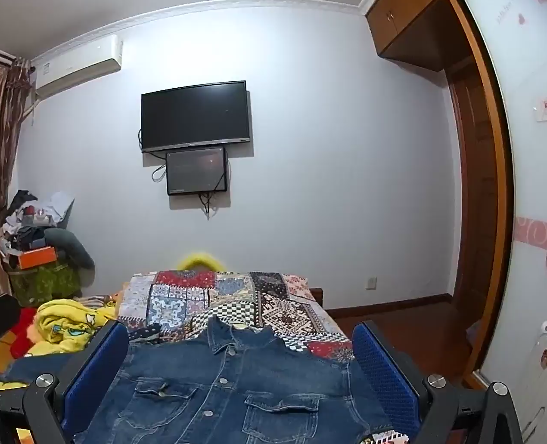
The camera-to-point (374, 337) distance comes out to 10 centimetres.
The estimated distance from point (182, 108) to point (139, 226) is 86 centimetres.
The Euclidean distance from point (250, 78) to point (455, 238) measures 206 centimetres.
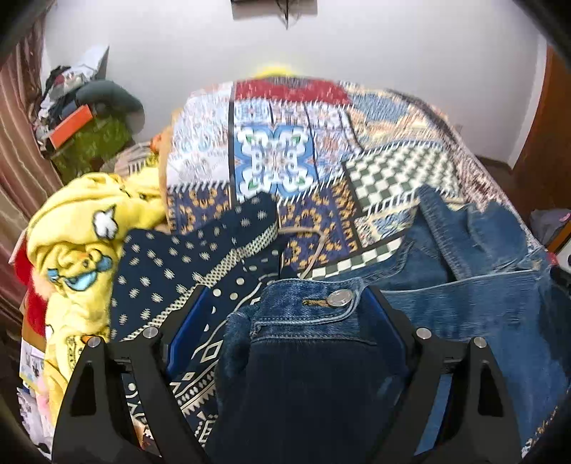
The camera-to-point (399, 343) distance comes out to 7 centimetres.
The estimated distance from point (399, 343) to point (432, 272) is 12 centimetres.
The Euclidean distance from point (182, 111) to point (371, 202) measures 37 centimetres.
